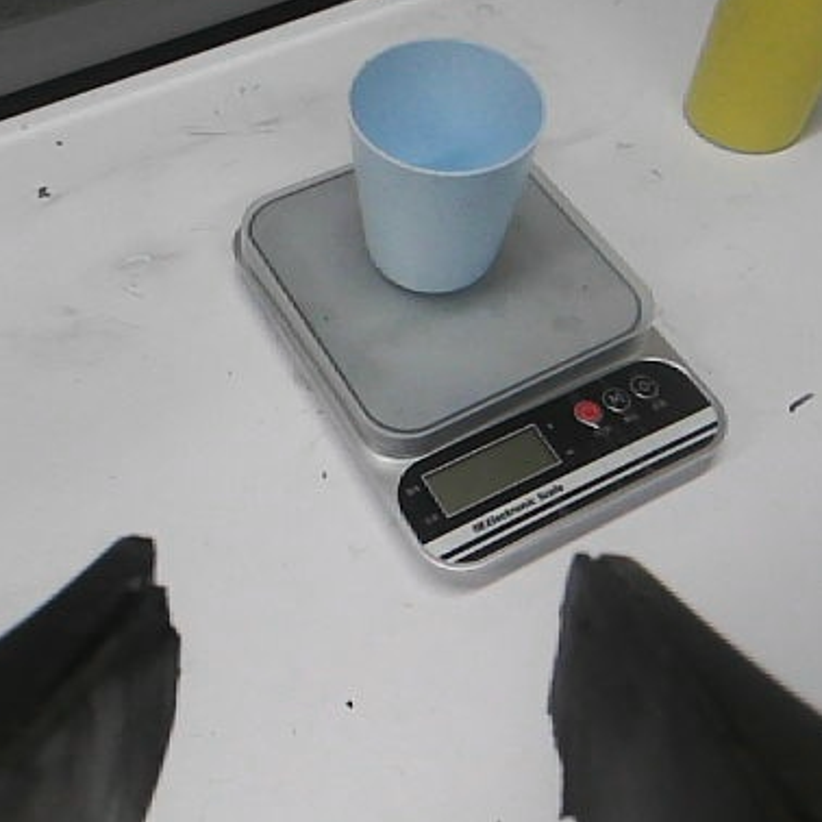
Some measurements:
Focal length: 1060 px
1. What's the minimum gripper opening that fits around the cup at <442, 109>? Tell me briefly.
About 6.5 cm across.
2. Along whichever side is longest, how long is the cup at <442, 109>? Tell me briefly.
around 9.9 cm
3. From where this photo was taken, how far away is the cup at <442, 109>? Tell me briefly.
Roughly 43.6 cm from the viewpoint.
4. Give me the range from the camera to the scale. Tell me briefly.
43.8 cm.
